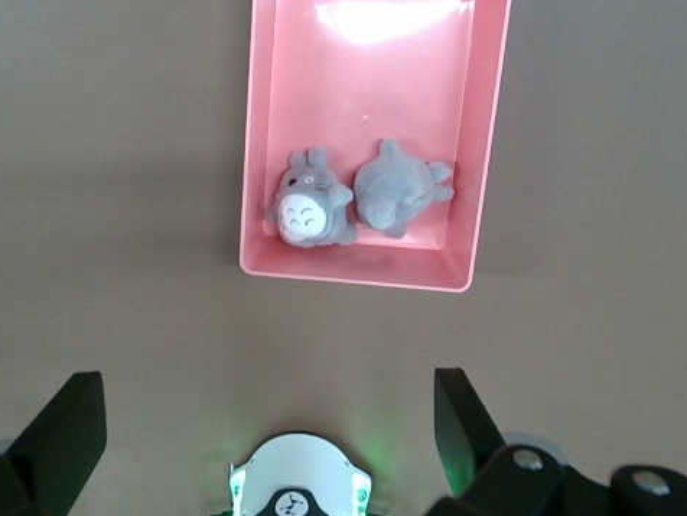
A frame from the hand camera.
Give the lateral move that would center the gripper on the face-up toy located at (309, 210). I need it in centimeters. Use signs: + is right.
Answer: 1.8
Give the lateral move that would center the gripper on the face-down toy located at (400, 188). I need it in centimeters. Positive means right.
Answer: 11.4
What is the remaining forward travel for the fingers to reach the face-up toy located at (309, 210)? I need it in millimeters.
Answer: 432
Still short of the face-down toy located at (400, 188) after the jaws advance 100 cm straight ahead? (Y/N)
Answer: N
